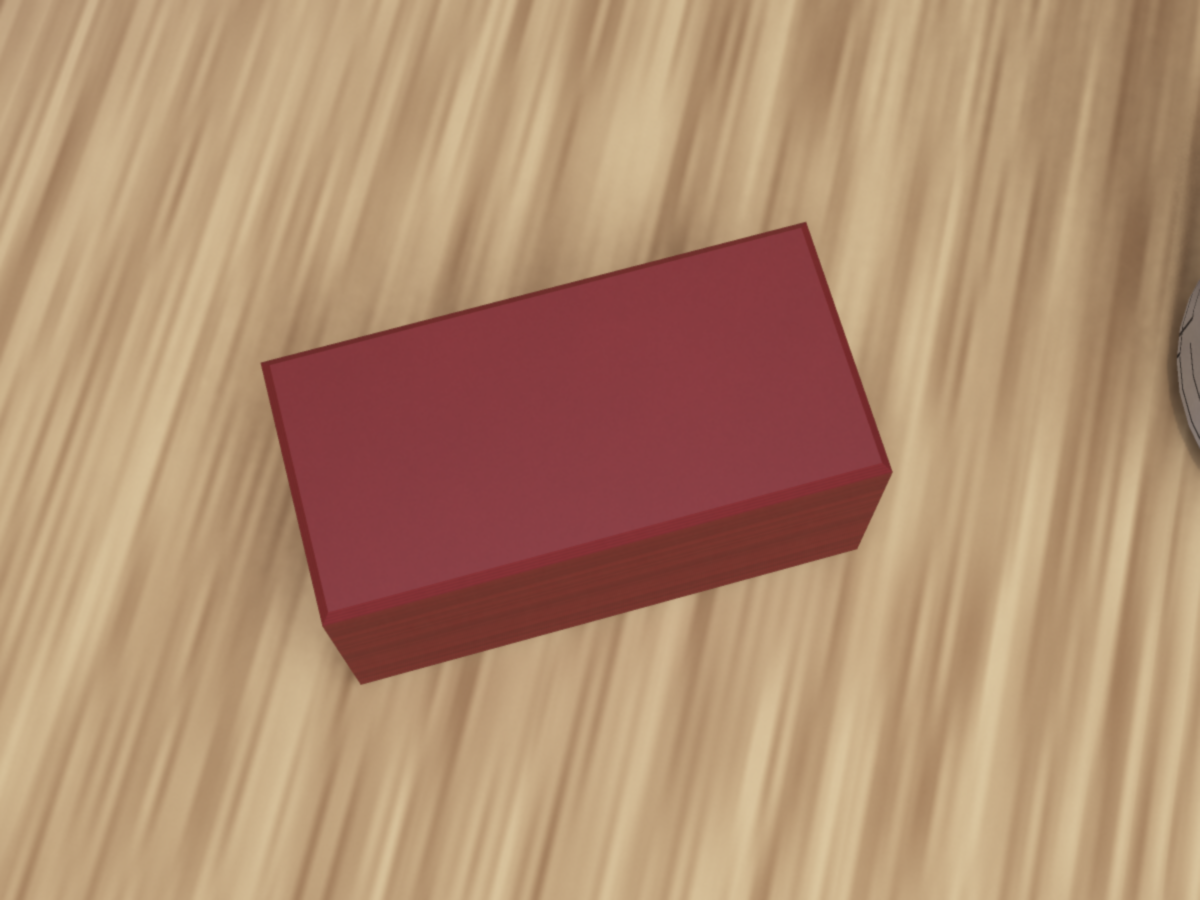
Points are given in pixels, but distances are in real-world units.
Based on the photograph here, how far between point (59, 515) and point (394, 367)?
71mm

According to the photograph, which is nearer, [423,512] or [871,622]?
[423,512]

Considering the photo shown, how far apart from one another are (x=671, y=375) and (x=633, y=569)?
2.8cm

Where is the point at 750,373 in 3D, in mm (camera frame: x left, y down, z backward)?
(-21, -10, -252)

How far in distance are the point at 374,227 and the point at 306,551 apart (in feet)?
0.255

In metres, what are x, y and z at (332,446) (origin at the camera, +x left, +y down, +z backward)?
(0.036, 0.000, -0.249)

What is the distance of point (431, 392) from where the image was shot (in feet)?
0.825

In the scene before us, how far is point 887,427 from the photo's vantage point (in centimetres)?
29.3

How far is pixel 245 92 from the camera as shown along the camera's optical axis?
313 mm

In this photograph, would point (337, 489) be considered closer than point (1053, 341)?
Yes

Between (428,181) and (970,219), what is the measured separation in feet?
0.295

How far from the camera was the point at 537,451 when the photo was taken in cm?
24.9

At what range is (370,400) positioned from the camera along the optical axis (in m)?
0.251

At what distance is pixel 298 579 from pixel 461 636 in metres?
0.033

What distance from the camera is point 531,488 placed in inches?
9.73

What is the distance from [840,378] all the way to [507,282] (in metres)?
0.071

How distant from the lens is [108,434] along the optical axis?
0.964 ft

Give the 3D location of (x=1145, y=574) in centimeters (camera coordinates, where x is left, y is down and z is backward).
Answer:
(-8.4, 1.9, -28.5)

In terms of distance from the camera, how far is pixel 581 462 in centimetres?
24.8

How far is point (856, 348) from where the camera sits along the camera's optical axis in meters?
0.297

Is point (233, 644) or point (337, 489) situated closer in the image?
point (337, 489)
